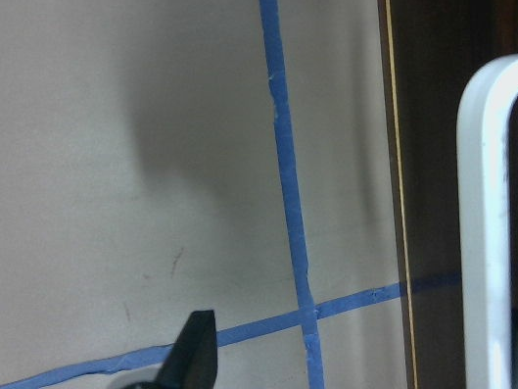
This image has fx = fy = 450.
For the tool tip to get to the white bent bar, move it 3.5 cm right, 8.0 cm up and 3.0 cm back.
